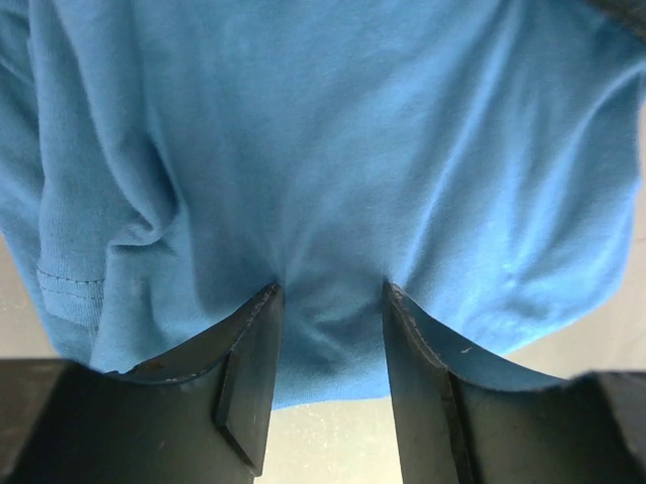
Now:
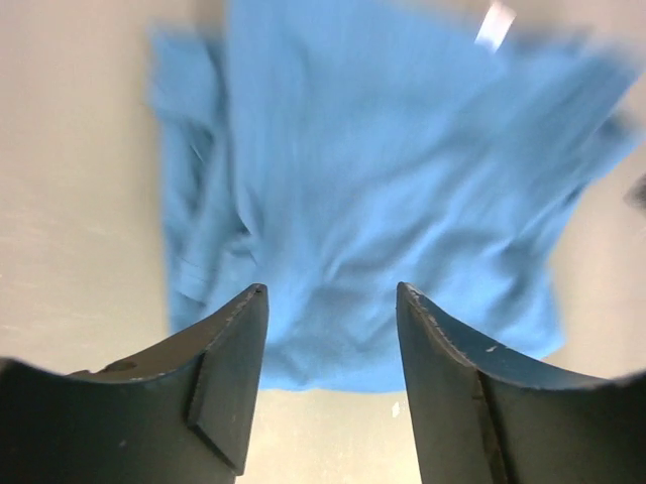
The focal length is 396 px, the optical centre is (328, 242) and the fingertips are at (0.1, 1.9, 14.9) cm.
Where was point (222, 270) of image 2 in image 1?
[107, 279]
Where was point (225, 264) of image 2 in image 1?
[109, 270]
